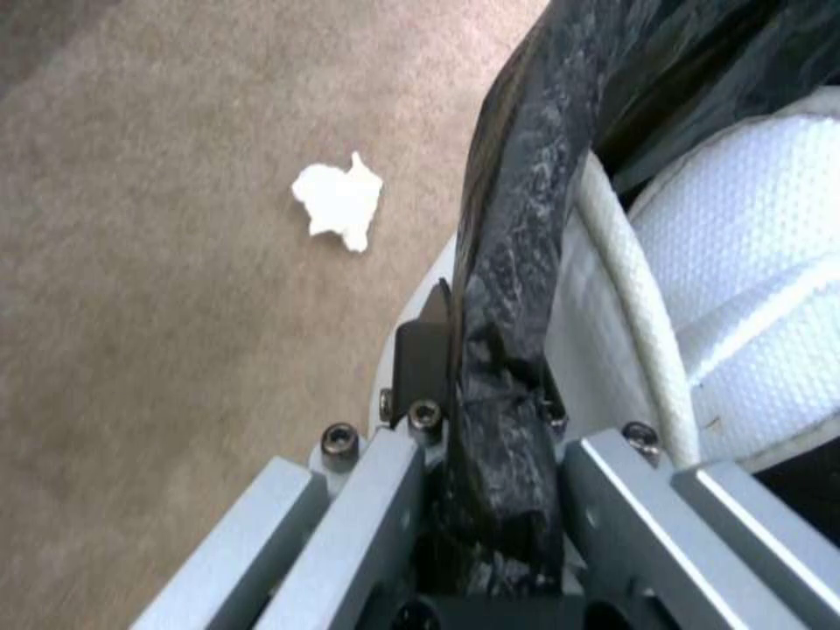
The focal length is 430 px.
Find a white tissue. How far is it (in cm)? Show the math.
Location: (339, 199)
Opposite edges: (292, 186), (376, 207)
Size in the image = sqrt((376 - 292)**2 + (207 - 186)**2) = 87 px
Physical size ~ 9.5 cm
Distance = focal length * physical size / size in the image = 430 * 9.5 / 87 = 47.0 cm
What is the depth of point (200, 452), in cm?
38.4
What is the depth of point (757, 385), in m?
0.150
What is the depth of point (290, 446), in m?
0.407
